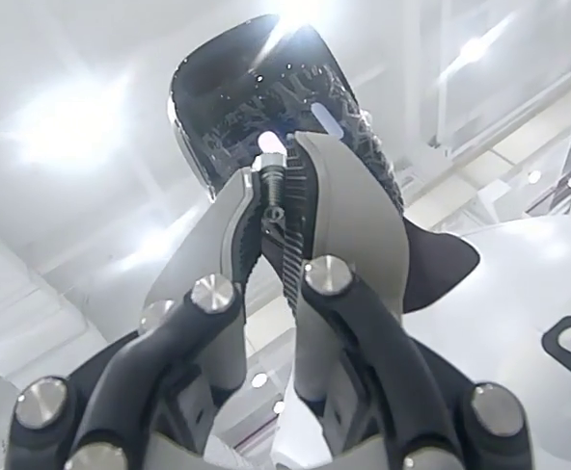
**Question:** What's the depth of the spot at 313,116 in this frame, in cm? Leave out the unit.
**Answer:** 36.9

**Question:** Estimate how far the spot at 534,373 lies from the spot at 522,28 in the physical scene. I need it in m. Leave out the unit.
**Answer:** 4.984

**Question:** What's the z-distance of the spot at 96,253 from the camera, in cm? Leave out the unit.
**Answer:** 413.4

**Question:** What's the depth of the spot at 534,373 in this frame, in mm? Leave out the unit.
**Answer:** 246

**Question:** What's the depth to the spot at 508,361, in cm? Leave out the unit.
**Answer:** 25.7

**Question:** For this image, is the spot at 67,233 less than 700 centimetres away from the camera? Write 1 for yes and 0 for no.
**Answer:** 1

